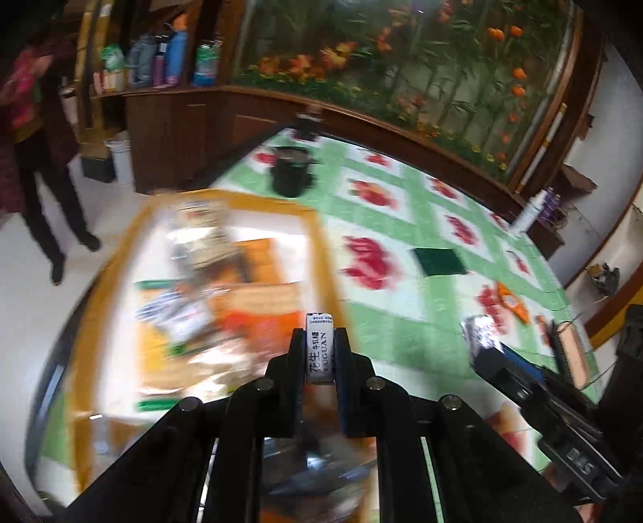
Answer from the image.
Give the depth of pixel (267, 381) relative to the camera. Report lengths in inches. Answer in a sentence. The depth of pixel (267, 381) is 3.2 in.
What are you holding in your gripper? A small white item with a barcode
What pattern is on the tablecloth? It has green and white checks with red floral or fruit-like prints in the white squares.
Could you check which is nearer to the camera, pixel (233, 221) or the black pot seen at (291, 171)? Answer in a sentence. Between pixel (233, 221) and the black pot seen at (291, 171), the one that comes first in depth is pixel (233, 221).
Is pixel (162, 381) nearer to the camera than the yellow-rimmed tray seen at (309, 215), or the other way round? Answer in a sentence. Of the two, the yellow-rimmed tray seen at (309, 215) and pixel (162, 381), the one nearest the camera is pixel (162, 381).
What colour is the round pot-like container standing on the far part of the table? The container is black.
